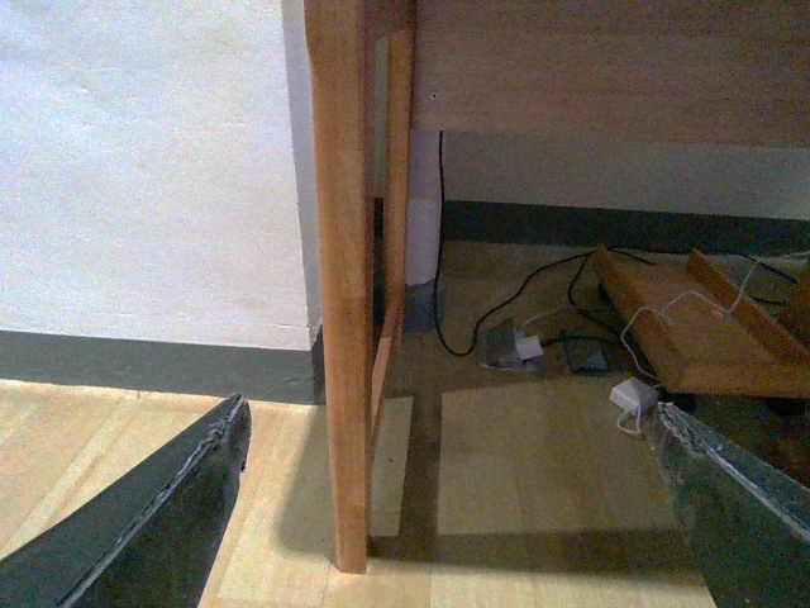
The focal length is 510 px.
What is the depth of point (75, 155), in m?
0.631
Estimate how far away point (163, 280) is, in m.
0.726
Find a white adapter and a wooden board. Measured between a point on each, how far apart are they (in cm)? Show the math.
White adapter: at (630, 395), depth ≈ 82.3 cm
Wooden board: at (738, 341), depth ≈ 84.8 cm
Difference across the image ≈ 21.4 cm
Depth difference = 84.8 - 82.3 = 2.5 cm
Straight-line distance = √(difference across the image² + depth difference²) = √(21.4² + 2.5²) = 21.5 cm
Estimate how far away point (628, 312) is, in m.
0.926
